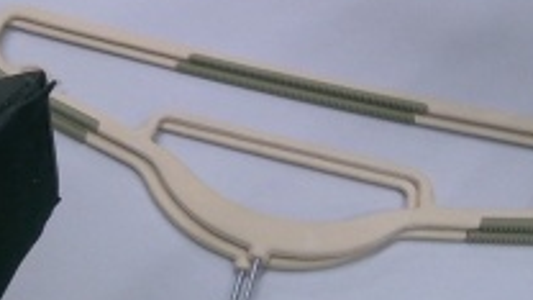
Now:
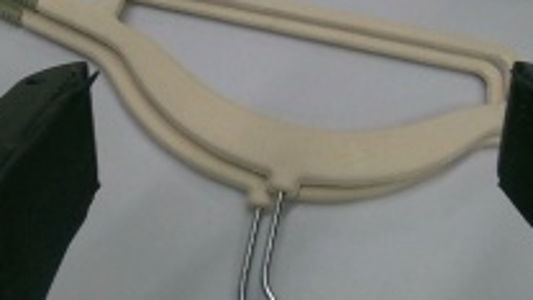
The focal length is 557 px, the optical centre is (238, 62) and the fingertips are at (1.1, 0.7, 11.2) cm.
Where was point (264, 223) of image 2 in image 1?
[245, 280]
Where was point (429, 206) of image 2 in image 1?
[361, 276]
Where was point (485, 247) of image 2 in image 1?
out of view
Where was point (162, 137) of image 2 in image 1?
[178, 221]
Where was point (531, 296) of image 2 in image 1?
out of view
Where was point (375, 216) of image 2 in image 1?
[322, 280]
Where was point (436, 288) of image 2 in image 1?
out of view
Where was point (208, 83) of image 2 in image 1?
[211, 186]
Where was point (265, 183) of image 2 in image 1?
[246, 253]
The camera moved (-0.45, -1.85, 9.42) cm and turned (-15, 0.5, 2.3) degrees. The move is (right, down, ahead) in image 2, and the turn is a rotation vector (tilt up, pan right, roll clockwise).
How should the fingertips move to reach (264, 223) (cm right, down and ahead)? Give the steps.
Same point in image 1: (245, 280)
Lens distortion: small
Corrected for the turn = (245, 280) rotated by (15, -0.5, -2.3) degrees = (245, 124)
Parallax in y = 124 − 223 = -99 px
Pixels from centre = 124 − 62 = 62 px
Depth = (focal length × move down − pixels from centre × move ahead) ÷ parallax = (557 × (-1.85) − 62 × 9.42) ÷ (-99) = (-1030.45 − 584.04) ÷ (-99) = -1614.49 ÷ (-99) = 16.3 cm
Right of the camera = (x − centre x) × depth ÷ focal length = (264 − 238) × 16.3 ÷ 557 = 0.8 cm
Down from the camera = (y − centre y) × depth ÷ focal length = (223 − 62) × 16.3 ÷ 557 = 4.7 cm
Offset = (right, down, depth) − fingertips = (0.8, 4.7, 16.3) − (1.1, 0.7, 11.2) = (-0.3, 4.0, 5.1) cm
Would the fingertips close on that exact spot? no
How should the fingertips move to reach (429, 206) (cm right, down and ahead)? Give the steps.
Same point in image 1: (361, 276)
Lens distortion: small
Corrected for the turn = (361, 276) rotated by (15, -0.5, -2.3) degrees = (354, 116)
Parallax in y = 116 − 206 = -90 px
Pixels from centre = 116 − 62 = 54 px
Depth = (focal length × move down − pixels from centre × move ahead) ÷ parallax = (557 × (-1.85) − 54 × 9.42) ÷ (-90) = (-1030.45 − 508.68) ÷ (-90) = -1539.13 ÷ (-90) = 17.1 cm
Right of the camera = (x − centre x) × depth ÷ focal length = (429 − 238) × 17.1 ÷ 557 = 5.9 cm
Down from the camera = (y − centre y) × depth ÷ focal length = (206 − 62) × 17.1 ÷ 557 = 4.4 cm
Offset = (right, down, depth) − fingertips = (5.9, 4.4, 17.1) − (1.1, 0.7, 11.2) = (4.8, 3.7, 5.9) cm
Would the fingertips close on that exact spot? no
